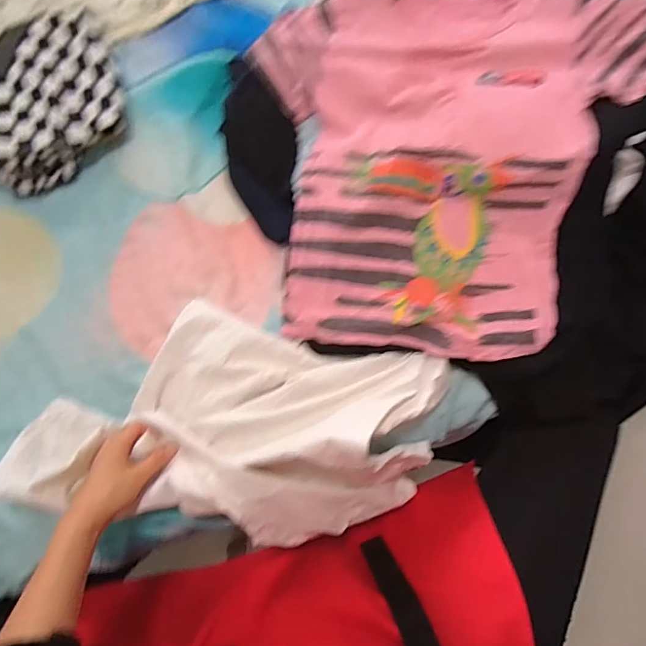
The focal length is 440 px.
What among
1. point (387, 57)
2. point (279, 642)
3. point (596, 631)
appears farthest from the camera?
point (596, 631)

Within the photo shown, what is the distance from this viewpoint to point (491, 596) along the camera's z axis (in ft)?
1.347

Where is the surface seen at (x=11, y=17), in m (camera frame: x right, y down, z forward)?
(-0.410, -0.397, 0.609)

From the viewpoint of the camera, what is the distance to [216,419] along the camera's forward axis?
0.471 meters

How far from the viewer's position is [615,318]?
1.596ft

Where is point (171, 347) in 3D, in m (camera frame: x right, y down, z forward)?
(-0.171, 0.030, 0.495)

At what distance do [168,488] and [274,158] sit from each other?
39.0 centimetres

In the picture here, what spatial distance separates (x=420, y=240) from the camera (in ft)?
1.543

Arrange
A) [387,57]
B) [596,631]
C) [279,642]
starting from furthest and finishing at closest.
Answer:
[596,631]
[387,57]
[279,642]

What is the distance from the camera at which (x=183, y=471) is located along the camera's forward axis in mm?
453

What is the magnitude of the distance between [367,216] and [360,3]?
248 millimetres

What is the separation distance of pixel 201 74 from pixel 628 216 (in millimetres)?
512

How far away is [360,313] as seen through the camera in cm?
47.4

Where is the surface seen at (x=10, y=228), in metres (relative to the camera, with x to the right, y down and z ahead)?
(-0.390, -0.115, 0.554)

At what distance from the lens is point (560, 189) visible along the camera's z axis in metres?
0.447

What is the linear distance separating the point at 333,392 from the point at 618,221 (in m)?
0.338

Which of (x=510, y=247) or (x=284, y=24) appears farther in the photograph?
(x=284, y=24)

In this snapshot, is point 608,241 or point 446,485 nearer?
point 608,241

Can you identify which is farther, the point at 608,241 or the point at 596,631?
the point at 596,631

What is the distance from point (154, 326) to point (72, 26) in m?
0.389

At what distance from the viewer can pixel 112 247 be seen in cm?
54.5

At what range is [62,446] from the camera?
1.580 feet

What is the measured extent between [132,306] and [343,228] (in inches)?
10.44
